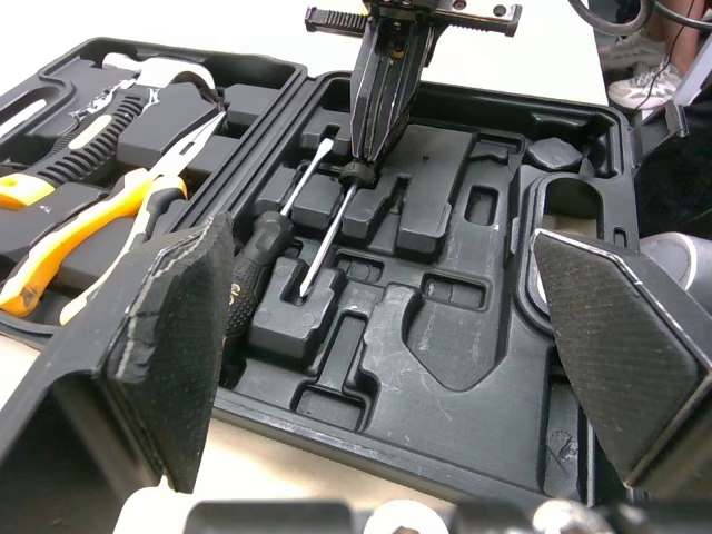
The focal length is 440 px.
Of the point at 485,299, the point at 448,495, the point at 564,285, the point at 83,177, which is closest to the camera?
the point at 564,285

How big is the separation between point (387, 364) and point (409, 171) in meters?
0.11

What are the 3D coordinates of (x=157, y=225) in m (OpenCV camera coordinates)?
(-0.095, -0.020, 0.210)

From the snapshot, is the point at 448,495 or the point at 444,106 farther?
the point at 444,106

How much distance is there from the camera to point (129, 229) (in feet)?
0.69

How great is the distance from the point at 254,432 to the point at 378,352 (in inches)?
2.18

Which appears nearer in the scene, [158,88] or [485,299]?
[485,299]

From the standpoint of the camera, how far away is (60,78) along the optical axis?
0.949 ft

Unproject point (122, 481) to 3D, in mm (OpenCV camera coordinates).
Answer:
(-33, 31, 63)

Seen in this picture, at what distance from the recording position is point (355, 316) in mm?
192

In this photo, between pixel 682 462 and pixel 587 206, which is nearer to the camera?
pixel 682 462

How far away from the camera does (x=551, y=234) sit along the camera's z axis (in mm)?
96

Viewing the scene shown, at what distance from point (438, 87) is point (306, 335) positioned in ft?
0.60

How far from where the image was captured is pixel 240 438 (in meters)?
0.17

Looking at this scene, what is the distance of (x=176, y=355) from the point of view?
2.58 inches

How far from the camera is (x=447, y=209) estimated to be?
0.706 feet

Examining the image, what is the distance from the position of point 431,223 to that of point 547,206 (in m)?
0.07

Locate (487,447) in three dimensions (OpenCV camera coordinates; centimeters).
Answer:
(4.4, 6.0, 14.5)

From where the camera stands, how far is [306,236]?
0.732 feet

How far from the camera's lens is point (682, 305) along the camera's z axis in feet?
0.21

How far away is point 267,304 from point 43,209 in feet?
0.43

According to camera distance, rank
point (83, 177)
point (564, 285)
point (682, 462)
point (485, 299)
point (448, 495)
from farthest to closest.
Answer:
point (83, 177), point (485, 299), point (448, 495), point (564, 285), point (682, 462)

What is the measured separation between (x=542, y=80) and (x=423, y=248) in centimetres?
23.8
